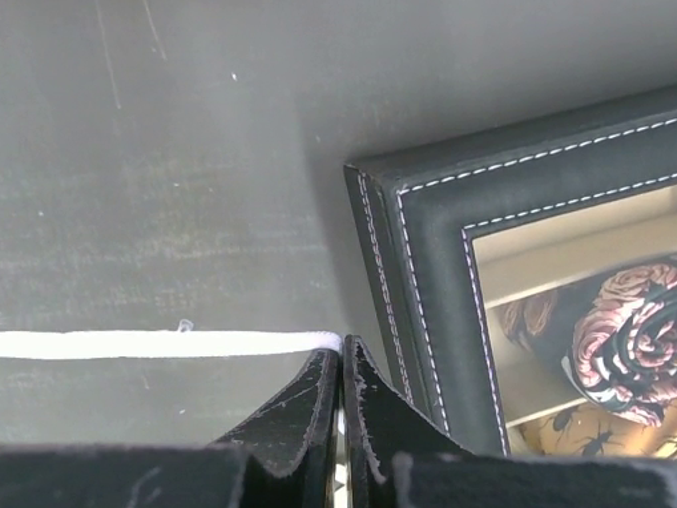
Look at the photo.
Query: What's the 3D distance point (170,431) to point (403,209), in metres? Roughly is fine.
Result: 0.17 m.
Query: What's the spatial distance between point (520,335) and point (447,335), in metres? Roughly is fine.
Result: 0.04 m.
Query: I want the one farther from the camera, point (403,209) or point (136,228).
Result: Point (136,228).
Query: Assess if point (447,335) is at a larger distance from the camera than point (198,9).
Result: No.
Query: Which is nearer to us in this shot, point (520,335) or point (170,431)?
Result: Point (520,335).
Query: Find the distance between point (410,182) and point (198,9). Report lengths in metres. Roughly is fine.
Result: 0.12 m.
